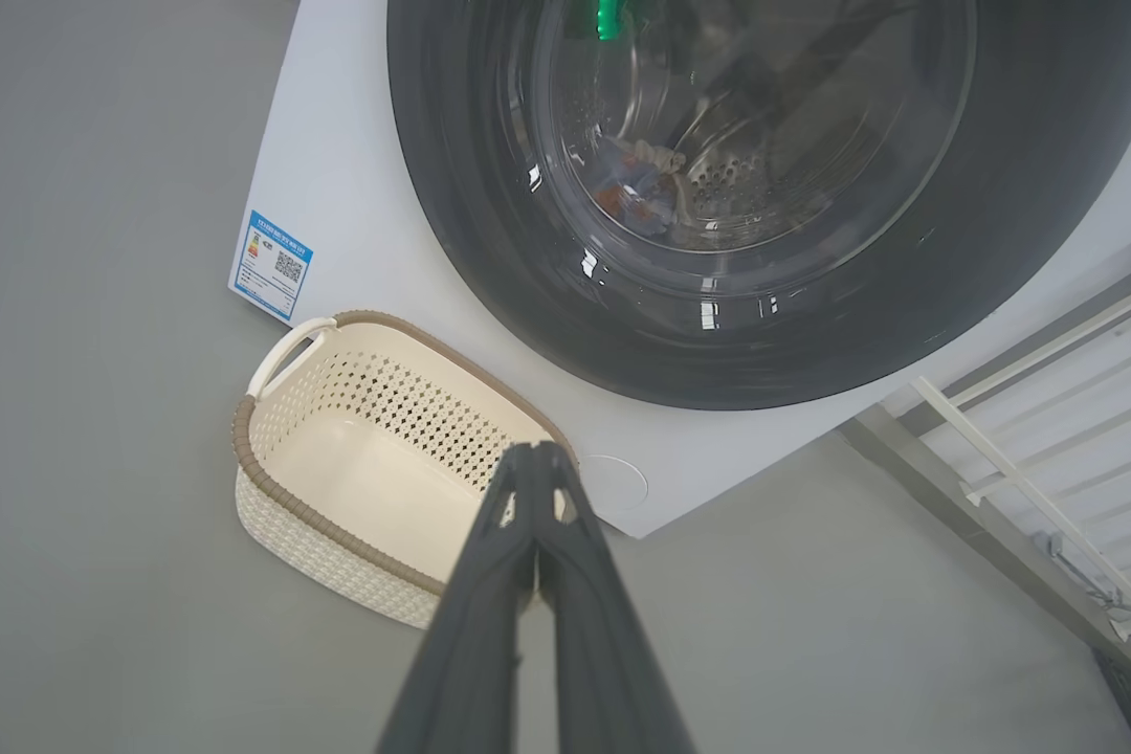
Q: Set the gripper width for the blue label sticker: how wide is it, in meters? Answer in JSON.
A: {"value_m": 0.071}
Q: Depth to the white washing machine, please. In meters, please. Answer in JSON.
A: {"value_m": 0.439}
